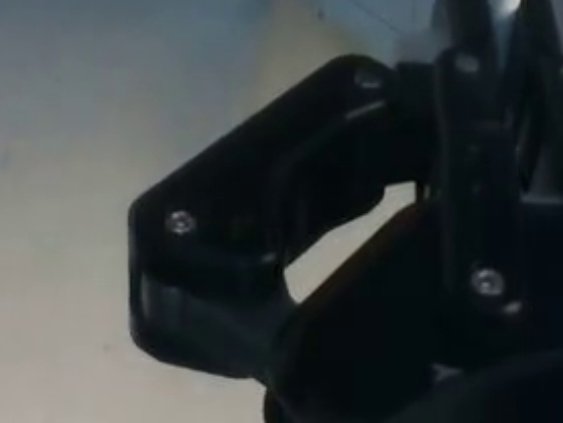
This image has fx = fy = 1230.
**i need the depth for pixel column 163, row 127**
Maybe 617 mm.

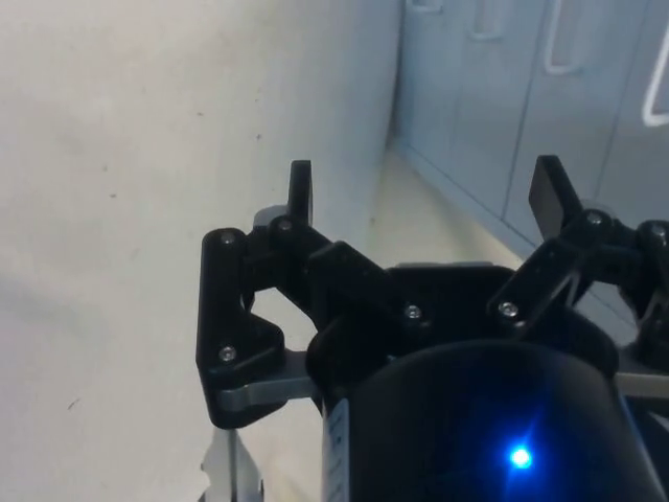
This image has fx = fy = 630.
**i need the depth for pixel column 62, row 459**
Maybe 652 mm.

